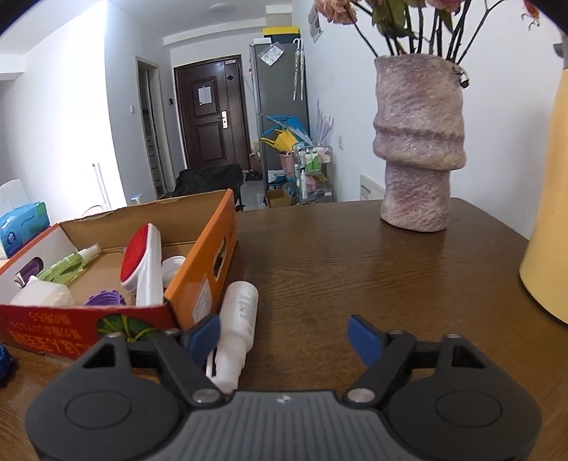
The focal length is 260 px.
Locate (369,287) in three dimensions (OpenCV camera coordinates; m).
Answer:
(0.079, 0.030, 0.242)

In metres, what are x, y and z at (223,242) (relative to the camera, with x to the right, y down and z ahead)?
(-0.061, -0.013, 0.257)

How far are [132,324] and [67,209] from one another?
3213 millimetres

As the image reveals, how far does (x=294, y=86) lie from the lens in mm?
2340

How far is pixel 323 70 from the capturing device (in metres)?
1.620

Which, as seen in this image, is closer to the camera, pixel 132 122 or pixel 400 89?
pixel 400 89

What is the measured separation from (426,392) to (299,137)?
232.1cm

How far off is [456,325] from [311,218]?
26.5cm

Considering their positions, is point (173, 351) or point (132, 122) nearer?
point (173, 351)

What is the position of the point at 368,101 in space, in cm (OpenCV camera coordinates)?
(38.2, -71.3, 102.3)

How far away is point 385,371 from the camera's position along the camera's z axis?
0.066 meters

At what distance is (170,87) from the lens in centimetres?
339.3

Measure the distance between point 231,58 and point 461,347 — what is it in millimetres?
4744

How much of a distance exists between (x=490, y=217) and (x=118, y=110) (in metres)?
3.044

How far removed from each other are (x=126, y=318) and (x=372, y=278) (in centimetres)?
21.7

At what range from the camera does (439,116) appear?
24.0cm

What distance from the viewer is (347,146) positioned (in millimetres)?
1452

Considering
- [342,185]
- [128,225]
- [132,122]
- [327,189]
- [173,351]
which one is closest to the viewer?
[173,351]

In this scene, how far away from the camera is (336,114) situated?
1536 mm

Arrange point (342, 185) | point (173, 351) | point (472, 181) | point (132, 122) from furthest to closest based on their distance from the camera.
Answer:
point (132, 122), point (342, 185), point (472, 181), point (173, 351)

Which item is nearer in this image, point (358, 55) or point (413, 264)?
point (413, 264)

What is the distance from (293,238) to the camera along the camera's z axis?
34.3 cm

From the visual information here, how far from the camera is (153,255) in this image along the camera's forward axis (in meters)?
0.239
